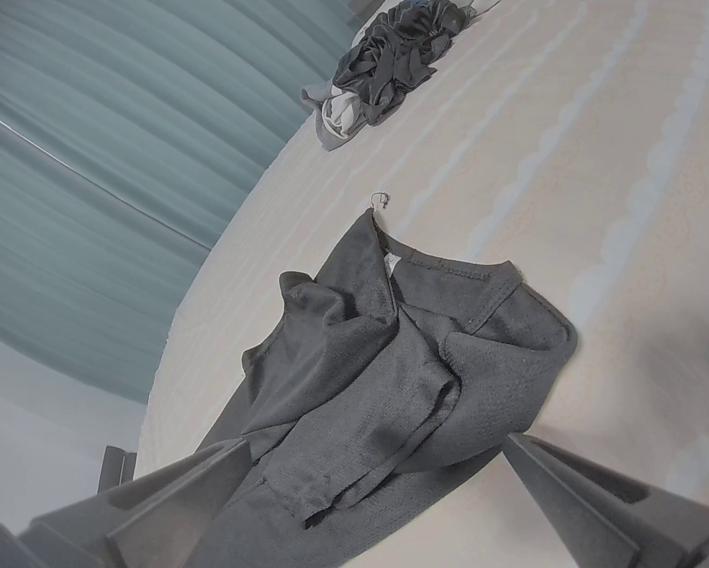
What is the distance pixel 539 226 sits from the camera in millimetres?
131

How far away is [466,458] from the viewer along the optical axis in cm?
9.8

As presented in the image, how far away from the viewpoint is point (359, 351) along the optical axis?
0.536 ft

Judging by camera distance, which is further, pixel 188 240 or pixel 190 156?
pixel 188 240

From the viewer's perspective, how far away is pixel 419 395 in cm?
13.0

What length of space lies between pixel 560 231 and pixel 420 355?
0.321 feet

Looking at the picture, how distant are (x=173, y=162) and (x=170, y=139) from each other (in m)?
0.128

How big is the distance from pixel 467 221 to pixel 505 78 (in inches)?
7.39

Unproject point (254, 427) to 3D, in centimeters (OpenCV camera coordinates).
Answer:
(-8.7, 12.1, 21.3)

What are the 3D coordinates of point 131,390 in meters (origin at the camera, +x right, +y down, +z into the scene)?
(-1.909, 0.860, 1.891)

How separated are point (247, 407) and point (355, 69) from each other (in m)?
0.494

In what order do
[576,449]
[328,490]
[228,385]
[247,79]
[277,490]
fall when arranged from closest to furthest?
[576,449] → [328,490] → [277,490] → [228,385] → [247,79]

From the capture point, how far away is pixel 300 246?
369 mm

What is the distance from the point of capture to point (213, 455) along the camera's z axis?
2.78 inches

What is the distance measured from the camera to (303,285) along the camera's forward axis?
0.234 m

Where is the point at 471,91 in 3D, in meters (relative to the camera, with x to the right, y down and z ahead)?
(0.122, -0.207, 0.251)

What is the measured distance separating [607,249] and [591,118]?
105 mm

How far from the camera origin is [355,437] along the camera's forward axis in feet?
0.459

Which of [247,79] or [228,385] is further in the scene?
[247,79]

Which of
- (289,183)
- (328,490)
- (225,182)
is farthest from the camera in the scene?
(225,182)

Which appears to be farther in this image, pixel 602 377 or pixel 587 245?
pixel 587 245

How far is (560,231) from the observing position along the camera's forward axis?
0.394 ft

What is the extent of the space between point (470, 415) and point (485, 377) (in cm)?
1.8
